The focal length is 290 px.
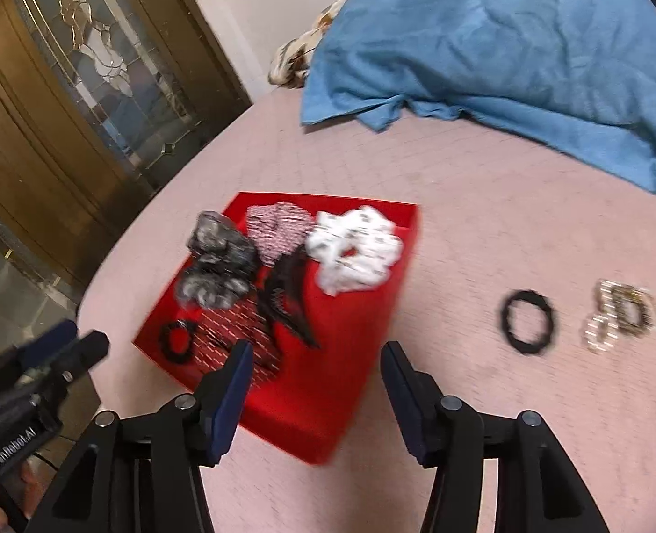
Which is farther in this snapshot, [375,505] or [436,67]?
[436,67]

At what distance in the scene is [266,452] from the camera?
191mm

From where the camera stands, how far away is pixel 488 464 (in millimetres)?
142

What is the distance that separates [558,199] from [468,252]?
151 mm

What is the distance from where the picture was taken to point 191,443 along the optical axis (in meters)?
0.058

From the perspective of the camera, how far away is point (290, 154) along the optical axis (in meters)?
0.461

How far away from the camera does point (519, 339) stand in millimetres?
190

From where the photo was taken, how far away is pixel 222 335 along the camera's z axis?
0.228m

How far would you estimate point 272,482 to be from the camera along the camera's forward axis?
17.4cm

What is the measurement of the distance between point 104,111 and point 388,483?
1100mm

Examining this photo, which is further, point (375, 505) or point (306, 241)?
point (306, 241)

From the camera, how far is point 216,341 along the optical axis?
8.95 inches

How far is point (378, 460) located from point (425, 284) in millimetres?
154

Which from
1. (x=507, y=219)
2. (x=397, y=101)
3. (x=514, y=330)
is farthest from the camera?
(x=397, y=101)

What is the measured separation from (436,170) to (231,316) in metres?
0.293

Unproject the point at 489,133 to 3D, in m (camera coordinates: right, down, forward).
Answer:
(0.246, -0.201, 0.353)

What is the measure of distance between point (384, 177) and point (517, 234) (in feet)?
0.589

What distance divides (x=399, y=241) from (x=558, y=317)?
6.48 inches

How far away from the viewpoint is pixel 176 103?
32.13 inches

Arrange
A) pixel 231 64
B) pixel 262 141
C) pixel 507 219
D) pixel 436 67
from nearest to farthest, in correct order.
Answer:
pixel 507 219, pixel 436 67, pixel 262 141, pixel 231 64

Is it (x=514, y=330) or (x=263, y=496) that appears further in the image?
(x=514, y=330)

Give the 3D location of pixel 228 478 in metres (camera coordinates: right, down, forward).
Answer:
(-0.081, 0.177, 0.182)

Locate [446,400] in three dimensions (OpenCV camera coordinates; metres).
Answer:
(0.037, 0.041, 0.077)
